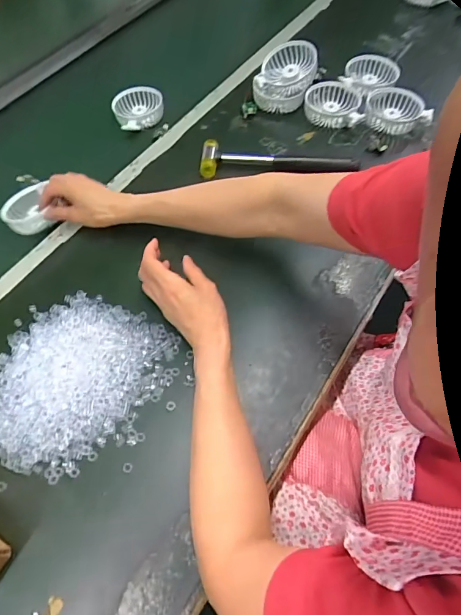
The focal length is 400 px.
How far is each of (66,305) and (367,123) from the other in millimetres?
541

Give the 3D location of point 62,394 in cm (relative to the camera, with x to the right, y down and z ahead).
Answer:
(-17.8, 9.2, 42.2)

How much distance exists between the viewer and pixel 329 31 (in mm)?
779

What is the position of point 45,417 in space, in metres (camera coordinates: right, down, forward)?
(-0.193, 0.115, 0.416)

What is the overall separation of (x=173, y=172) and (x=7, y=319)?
326mm

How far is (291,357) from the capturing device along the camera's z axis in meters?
0.468

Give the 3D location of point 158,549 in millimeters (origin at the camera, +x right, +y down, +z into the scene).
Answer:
(-68, 226, 371)

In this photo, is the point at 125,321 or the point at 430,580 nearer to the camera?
the point at 430,580

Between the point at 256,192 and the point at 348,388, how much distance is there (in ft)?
0.900

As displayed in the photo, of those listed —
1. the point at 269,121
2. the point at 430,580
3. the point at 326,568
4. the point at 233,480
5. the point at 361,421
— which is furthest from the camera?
the point at 269,121

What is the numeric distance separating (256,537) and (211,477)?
0.201 feet

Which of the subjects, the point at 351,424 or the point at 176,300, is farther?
the point at 351,424

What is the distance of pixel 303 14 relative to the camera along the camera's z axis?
854 millimetres

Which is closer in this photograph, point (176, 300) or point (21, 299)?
point (176, 300)

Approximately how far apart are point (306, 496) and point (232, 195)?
0.353 m

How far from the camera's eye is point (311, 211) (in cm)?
42.5

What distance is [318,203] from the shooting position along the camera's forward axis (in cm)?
41.8

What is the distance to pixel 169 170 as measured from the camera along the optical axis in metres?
0.630

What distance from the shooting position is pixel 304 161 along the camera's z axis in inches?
24.24

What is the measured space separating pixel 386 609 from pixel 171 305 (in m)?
0.324

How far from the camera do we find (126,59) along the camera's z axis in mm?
1125

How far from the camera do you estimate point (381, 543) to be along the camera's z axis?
0.231m

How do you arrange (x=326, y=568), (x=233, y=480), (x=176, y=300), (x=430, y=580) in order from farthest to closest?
1. (x=176, y=300)
2. (x=233, y=480)
3. (x=326, y=568)
4. (x=430, y=580)
